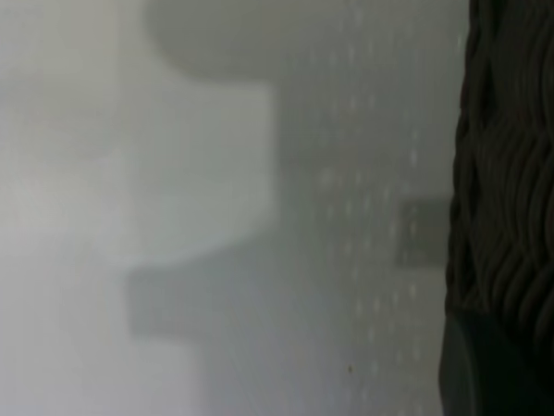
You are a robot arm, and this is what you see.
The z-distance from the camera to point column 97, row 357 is 19 cm.
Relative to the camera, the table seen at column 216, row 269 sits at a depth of 18 cm.
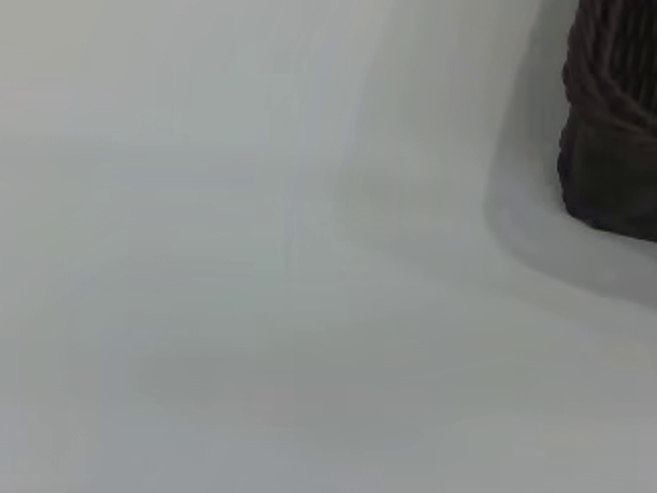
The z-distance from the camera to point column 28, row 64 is 57 cm.
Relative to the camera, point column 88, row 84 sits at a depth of 56 cm.
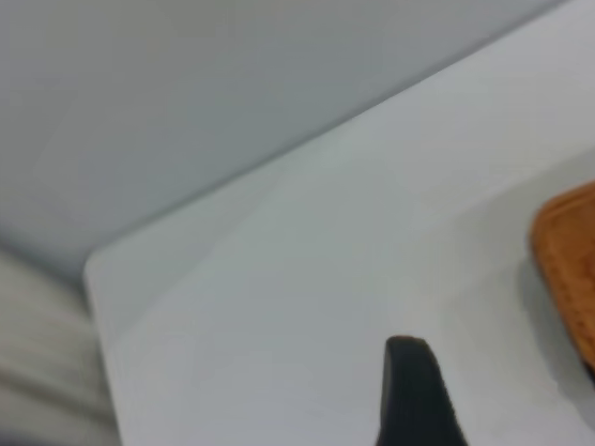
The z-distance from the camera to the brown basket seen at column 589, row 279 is 60 cm.
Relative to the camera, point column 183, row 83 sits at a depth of 73 cm.
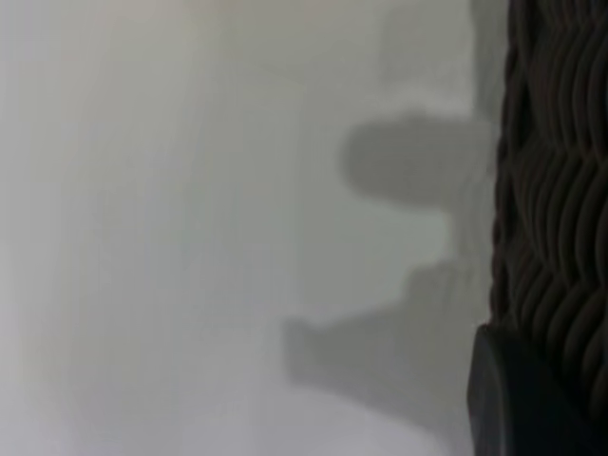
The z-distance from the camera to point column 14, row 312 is 24 cm.
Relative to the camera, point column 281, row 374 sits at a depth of 22 cm.
